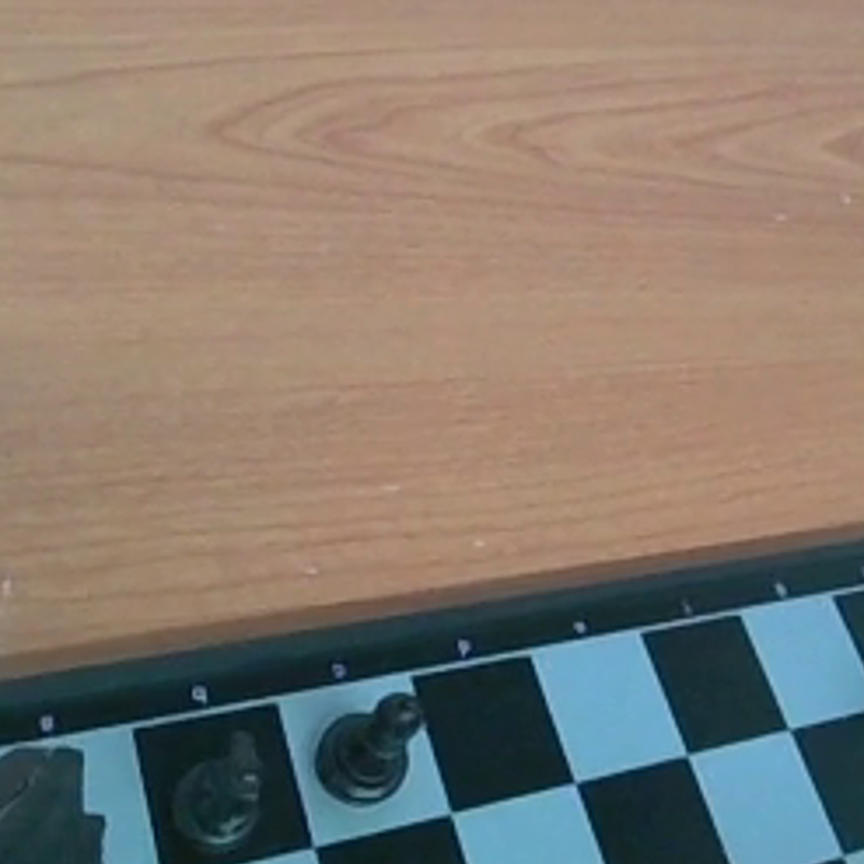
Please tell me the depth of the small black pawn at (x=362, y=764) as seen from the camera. About 283mm.
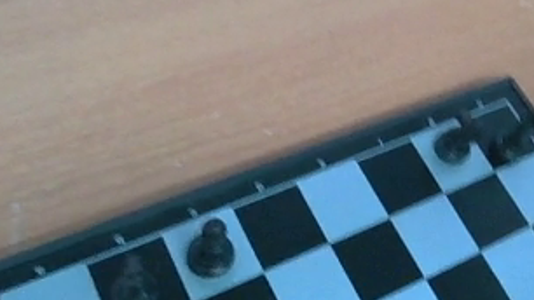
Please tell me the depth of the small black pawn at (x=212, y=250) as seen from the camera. About 264mm.
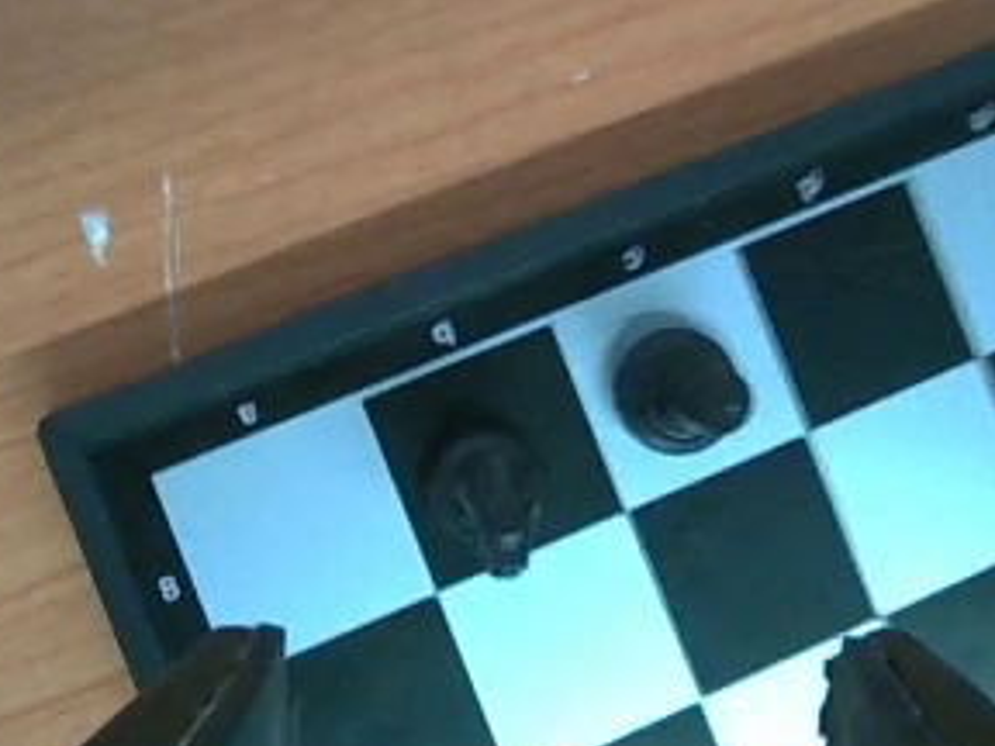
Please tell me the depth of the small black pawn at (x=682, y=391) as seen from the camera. About 203mm.
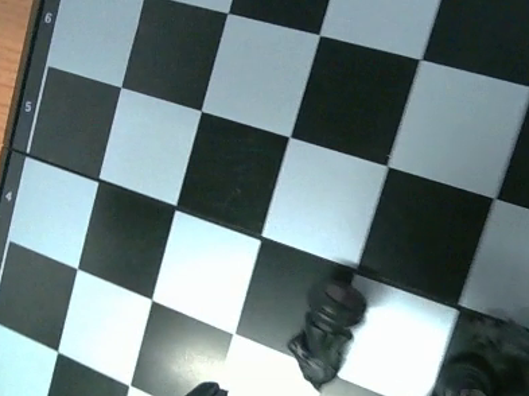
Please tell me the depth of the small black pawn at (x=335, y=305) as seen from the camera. About 150mm.
